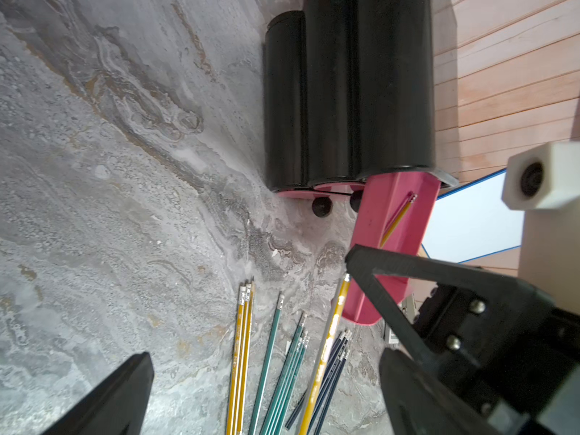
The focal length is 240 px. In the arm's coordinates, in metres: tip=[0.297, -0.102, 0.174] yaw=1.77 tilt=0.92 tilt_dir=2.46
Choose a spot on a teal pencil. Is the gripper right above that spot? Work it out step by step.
Teal pencil: pixel (280, 299)
Spot straight below the gripper: (130, 295)
Offset right in the picture ≈ 0.187 m
Offset up in the picture ≈ -0.035 m
Picture right, in the arm's axes = (cos(yaw), sin(yaw)) = (cos(1.77), sin(1.77)) = (-0.198, 0.980)
Picture up, in the arm's axes = (-sin(yaw), cos(yaw)) = (-0.980, -0.198)
Move = offset right * picture right + offset up * picture up = 0.187 * (-0.198, 0.980) + (-0.035) * (-0.980, -0.198) = (-0.003, 0.190) m
New position = tip + move = (0.297, -0.102) + (-0.003, 0.190) = (0.294, 0.088) m
Length of the move = sqrt((-0.003)^2 + 0.190^2) = 0.190 m
Lined up (within 0.02 m)? 0.190 >= 0.02, so no
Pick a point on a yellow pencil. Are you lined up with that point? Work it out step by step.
Yellow pencil: pixel (241, 290)
Spot straight below the gripper: (130, 295)
Offset right in the picture ≈ 0.119 m
Offset up in the picture ≈ -0.014 m (measured parallel to the ground, though from here the point appears above the landing spot)
Picture right, in the arm's axes = (cos(yaw), sin(yaw)) = (cos(1.77), sin(1.77)) = (-0.198, 0.980)
Picture up, in the arm's axes = (-sin(yaw), cos(yaw)) = (-0.980, -0.198)
Move = offset right * picture right + offset up * picture up = 0.119 * (-0.198, 0.980) + (-0.014) * (-0.980, -0.198) = (-0.010, 0.119) m
New position = tip + move = (0.297, -0.102) + (-0.010, 0.119) = (0.287, 0.017) m
Length of the move = sqrt((-0.010)^2 + 0.119^2) = 0.119 m
Lined up (within 0.02 m)? 0.119 >= 0.02, so no
